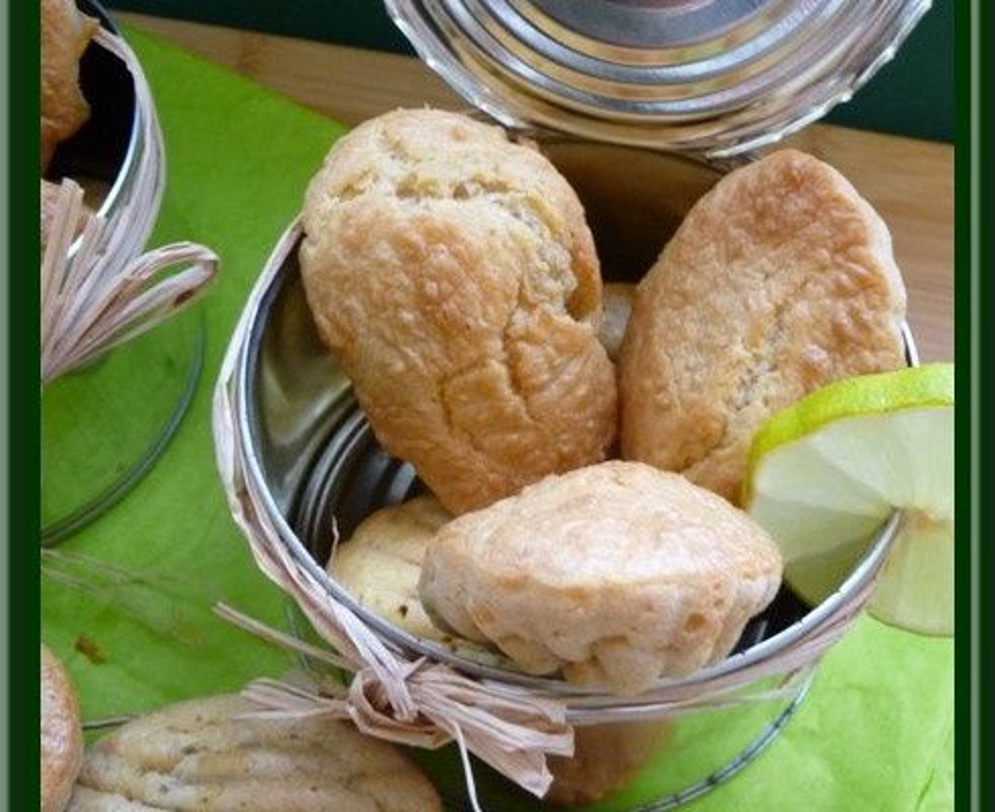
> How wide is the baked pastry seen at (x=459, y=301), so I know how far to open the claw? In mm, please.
For the baked pastry seen at (x=459, y=301), the width is 37 millimetres.
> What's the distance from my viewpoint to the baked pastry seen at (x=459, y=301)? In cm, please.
The baked pastry seen at (x=459, y=301) sits 33.1 centimetres from the camera.
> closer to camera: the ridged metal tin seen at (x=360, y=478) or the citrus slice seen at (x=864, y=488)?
Between the ridged metal tin seen at (x=360, y=478) and the citrus slice seen at (x=864, y=488), the one more in the foreground is the citrus slice.
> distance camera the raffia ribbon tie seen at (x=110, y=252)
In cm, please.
The distance from the camera to the raffia ribbon tie seen at (x=110, y=252) is 35.6 centimetres.
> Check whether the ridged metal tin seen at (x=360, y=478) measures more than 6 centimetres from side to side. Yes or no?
yes
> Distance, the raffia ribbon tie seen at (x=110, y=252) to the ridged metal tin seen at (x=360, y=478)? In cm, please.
The direct distance between the raffia ribbon tie seen at (x=110, y=252) and the ridged metal tin seen at (x=360, y=478) works out to 5.4 centimetres.
